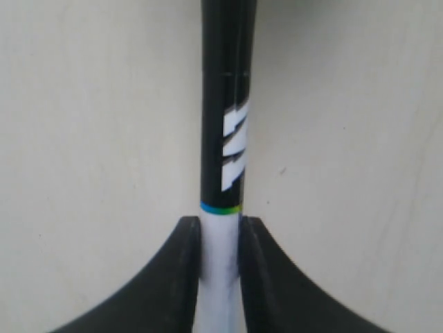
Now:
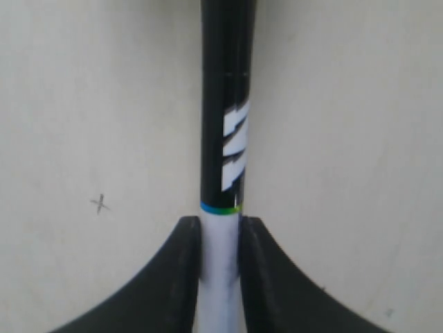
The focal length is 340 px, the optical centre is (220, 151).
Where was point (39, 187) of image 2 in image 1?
out of view
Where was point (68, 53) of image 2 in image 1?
out of view
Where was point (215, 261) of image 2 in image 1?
moved
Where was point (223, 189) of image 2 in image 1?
moved
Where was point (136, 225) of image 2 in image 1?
out of view
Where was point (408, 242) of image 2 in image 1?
out of view
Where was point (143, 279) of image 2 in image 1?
on the gripper
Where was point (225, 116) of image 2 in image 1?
moved
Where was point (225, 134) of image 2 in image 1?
moved
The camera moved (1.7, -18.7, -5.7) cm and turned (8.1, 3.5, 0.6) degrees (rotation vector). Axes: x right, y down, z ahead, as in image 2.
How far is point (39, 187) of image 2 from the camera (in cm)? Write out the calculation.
Match in image 1: out of view, so can't triangulate
Depth by eye ≈ 14.8 cm
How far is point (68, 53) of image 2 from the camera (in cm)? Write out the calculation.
Match in image 1: out of view, so can't triangulate
Depth by eye ≈ 13.0 cm
